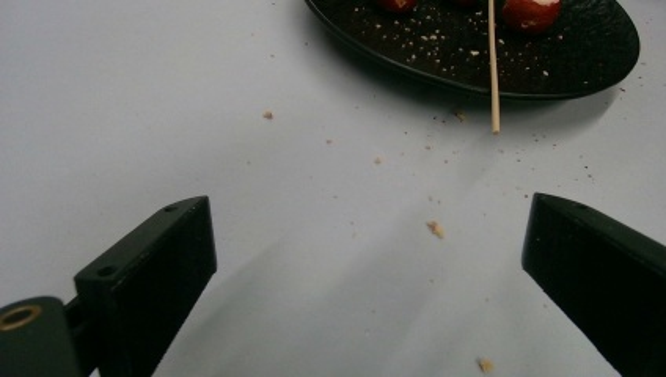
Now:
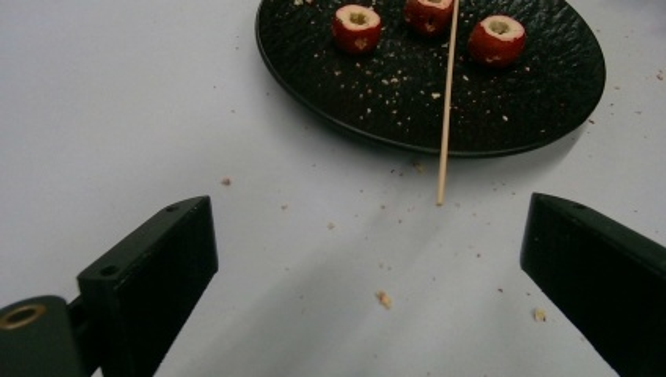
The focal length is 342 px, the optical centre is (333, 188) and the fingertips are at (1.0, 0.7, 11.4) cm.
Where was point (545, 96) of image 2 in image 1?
[582, 58]
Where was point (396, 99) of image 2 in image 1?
[437, 52]
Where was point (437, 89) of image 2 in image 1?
[476, 48]
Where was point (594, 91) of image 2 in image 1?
[630, 54]
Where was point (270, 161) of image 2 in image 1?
[312, 101]
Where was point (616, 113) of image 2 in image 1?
[645, 85]
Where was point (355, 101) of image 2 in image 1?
[398, 49]
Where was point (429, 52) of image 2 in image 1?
[464, 18]
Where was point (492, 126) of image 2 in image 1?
[533, 79]
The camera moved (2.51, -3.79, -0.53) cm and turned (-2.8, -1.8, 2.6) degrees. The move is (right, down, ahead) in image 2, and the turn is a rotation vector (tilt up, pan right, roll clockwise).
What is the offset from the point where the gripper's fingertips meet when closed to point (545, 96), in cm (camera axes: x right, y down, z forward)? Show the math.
In image 1: (582, 58)
Lens distortion: small
With the camera's turn undone = (582, 58) rotated by (2.8, 1.8, -2.6) degrees = (598, 23)
Parallax in y = 23 − 96 = -73 px
Pixels from centre = 23 − 188 = -165 px
Depth = (focal length × move down − pixels from centre × move ahead) ÷ parallax = (342 × (-3.79) − (-165) × (-0.53)) ÷ (-73) = (-1296.18 − 87.45) ÷ (-73) = -1383.63 ÷ (-73) = 19.0 cm
Right of the camera ≈ 11.9 cm
Down from the camera ≈ -5.2 cm
Offset = (right, down, depth) − fingertips = (11.9, -5.2, 19.0) − (1.0, 0.7, 11.4) = (10.9, -5.9, 7.6) cm
Between the fingers? no
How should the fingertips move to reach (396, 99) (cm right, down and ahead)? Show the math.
In image 1: (437, 52)
Lens distortion: small
With the camera's turn undone = (437, 52) rotated by (2.8, 1.8, -2.6) degrees = (444, 26)
Parallax in y = 26 − 99 = -73 px
Pixels from centre = 26 − 188 = -162 px
Depth = (focal length × move down − pixels from centre × move ahead) ÷ parallax = (342 × (-3.79) − (-162) × (-0.53)) ÷ (-73) = (-1296.18 − 85.86) ÷ (-73) = -1382.04 ÷ (-73) = 18.9 cm
Right of the camera = (x − centre x) × depth ÷ focal length = (396 − 333) × 18.9 ÷ 342 = 3.5 cm
Down from the camera = (y − centre y) × depth ÷ focal length = (99 − 188) × 18.9 ÷ 342 = -4.9 cm
Offset = (right, down, depth) − fingertips = (3.5, -4.9, 18.9) − (1.0, 0.7, 11.4) = (2.5, -5.6, 7.5) cm
Between the fingers? no
